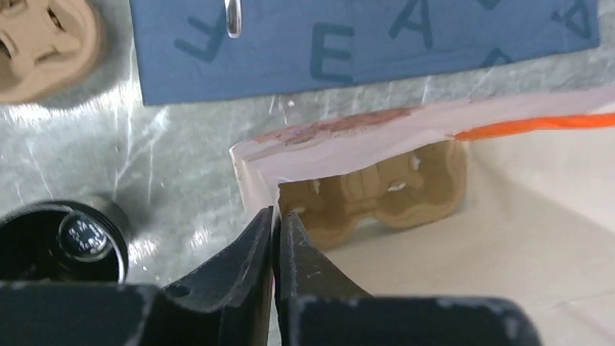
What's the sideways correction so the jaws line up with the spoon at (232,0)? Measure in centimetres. Just about 5.3 cm to the left.
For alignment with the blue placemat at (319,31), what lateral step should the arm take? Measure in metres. Best guess: 0.027 m to the right.
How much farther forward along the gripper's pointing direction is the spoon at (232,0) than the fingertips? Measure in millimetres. 265 mm more.
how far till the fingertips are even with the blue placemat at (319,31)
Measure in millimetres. About 265 mm.
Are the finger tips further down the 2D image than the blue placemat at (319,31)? Yes.
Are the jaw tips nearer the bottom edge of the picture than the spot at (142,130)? Yes.
